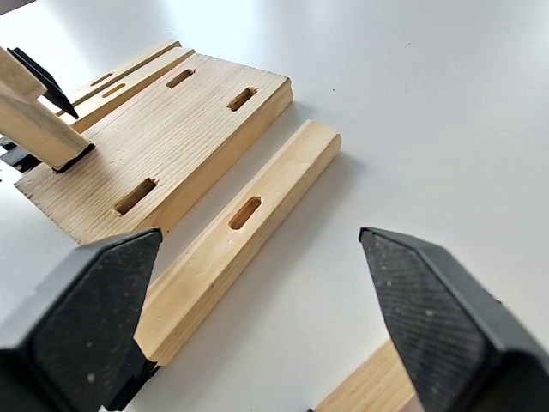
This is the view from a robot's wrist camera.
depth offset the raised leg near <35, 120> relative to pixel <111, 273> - 12.7 centimeters
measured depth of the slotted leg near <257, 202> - 18.8 centimeters
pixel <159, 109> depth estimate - 25.0 centimeters
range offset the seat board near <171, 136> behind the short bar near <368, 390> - 9.9 centimeters
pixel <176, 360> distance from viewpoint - 15.4 centimeters
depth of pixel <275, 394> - 13.8 centimeters
